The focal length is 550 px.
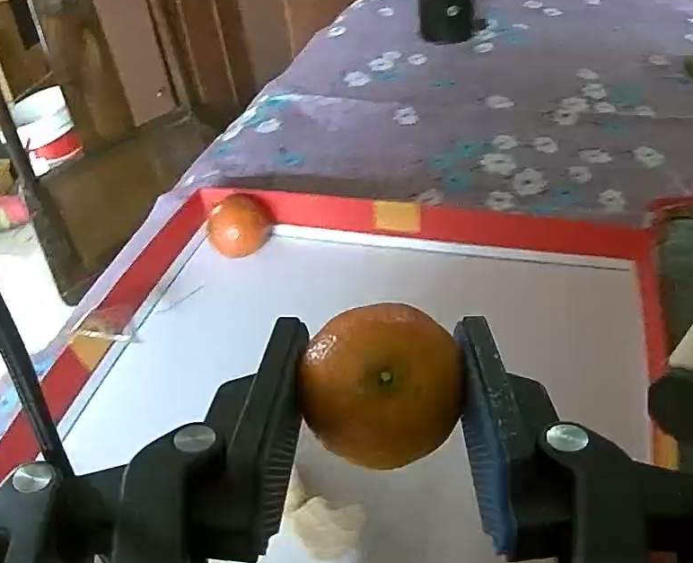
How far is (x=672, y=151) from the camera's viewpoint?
33.9 centimetres

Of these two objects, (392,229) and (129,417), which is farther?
(392,229)

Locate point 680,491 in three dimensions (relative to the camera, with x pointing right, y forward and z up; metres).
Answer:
(0.049, 0.069, -0.034)

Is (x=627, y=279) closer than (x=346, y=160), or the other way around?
(x=627, y=279)

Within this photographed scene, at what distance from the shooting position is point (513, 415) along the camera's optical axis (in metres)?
0.087

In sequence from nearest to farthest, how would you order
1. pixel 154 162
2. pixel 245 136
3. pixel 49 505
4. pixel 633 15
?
pixel 49 505
pixel 245 136
pixel 633 15
pixel 154 162

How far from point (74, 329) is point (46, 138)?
5.117 feet

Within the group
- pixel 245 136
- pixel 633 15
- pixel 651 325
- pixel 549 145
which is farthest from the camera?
pixel 633 15

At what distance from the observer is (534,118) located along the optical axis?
0.389m

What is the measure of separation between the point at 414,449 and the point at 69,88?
101.0 centimetres

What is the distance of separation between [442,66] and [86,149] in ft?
2.559

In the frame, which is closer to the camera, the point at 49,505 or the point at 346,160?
the point at 49,505

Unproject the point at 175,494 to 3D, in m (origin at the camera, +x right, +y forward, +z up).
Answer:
(-0.023, 0.070, -0.030)

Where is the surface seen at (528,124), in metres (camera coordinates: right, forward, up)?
(0.136, 0.386, 0.115)

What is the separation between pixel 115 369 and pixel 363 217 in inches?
6.08

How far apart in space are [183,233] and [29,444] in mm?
153

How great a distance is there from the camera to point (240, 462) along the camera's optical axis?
80 mm

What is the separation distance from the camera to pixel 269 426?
0.289 feet

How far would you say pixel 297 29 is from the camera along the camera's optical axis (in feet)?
4.481

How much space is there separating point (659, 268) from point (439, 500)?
163 millimetres

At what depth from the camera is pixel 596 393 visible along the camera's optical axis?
218 mm

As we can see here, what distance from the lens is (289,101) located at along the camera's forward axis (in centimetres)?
43.1

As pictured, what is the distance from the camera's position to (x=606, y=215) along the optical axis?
304 mm
